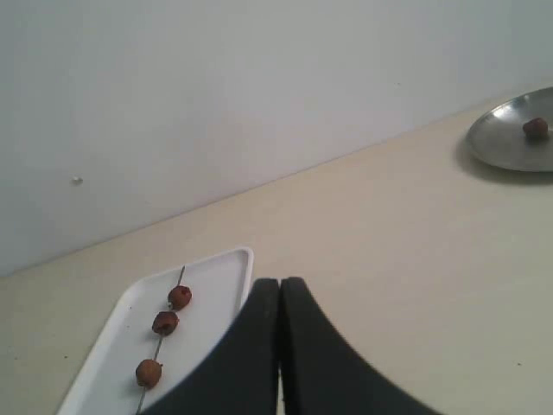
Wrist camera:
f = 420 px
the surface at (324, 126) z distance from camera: 648 mm.
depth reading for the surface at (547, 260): 349 mm.
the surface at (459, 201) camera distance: 460 mm.
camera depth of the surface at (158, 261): 623 mm.
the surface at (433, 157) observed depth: 561 mm.
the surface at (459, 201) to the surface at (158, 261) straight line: 413 mm.
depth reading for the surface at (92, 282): 655 mm.
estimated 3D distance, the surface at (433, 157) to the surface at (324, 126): 167 mm.
